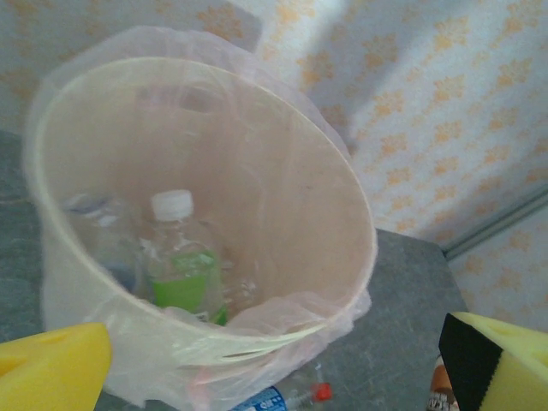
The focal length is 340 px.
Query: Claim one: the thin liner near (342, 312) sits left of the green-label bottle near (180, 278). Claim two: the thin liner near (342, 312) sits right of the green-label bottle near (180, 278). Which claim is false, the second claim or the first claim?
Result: the first claim
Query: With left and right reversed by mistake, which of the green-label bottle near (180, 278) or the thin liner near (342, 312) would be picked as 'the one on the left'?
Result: the thin liner
